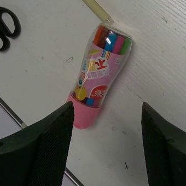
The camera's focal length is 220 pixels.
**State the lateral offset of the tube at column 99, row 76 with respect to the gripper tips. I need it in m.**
0.013 m to the left

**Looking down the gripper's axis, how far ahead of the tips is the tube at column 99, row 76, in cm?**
7.7 cm

